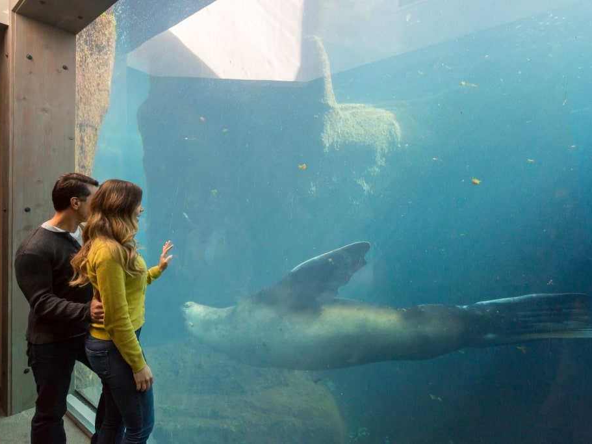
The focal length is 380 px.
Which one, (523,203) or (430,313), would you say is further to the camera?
(430,313)

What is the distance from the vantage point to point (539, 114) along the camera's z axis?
2.10 meters

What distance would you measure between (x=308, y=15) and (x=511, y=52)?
1879mm

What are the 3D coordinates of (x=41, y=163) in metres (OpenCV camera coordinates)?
(-1.82, -0.42, 2.72)

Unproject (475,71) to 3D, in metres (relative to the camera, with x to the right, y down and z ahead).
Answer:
(1.46, -1.23, 3.02)

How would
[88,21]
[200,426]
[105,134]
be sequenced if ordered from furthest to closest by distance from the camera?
[105,134] → [200,426] → [88,21]

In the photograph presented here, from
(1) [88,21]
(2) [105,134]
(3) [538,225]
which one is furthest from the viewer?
(2) [105,134]

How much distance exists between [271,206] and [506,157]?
6.53 ft

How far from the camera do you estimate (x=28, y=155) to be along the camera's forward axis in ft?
8.73

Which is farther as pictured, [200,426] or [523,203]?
[200,426]

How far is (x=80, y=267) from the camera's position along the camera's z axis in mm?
1326

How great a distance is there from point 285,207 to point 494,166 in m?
1.87

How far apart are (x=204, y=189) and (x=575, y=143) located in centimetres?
296

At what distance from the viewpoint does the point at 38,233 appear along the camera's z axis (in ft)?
5.15

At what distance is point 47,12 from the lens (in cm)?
259

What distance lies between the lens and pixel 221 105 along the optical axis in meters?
3.71

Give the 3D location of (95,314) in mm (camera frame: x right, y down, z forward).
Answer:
(-707, 327, 1334)

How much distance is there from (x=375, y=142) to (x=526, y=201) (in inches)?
74.3

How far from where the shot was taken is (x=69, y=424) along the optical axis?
8.59 feet

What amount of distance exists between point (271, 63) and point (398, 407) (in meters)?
3.25

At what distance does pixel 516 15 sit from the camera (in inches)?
101

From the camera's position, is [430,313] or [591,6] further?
[430,313]

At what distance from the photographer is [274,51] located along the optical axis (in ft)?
11.4
